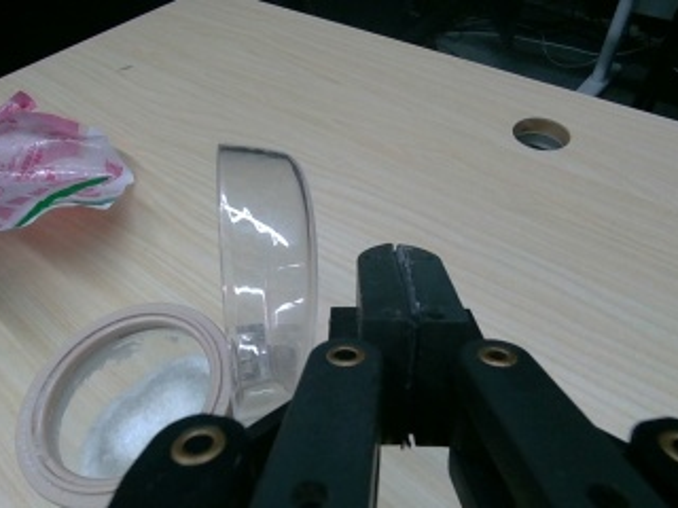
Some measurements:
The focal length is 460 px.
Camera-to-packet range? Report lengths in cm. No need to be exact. Approx. 36 cm.
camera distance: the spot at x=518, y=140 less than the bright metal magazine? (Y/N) No bright metal magazine in view.
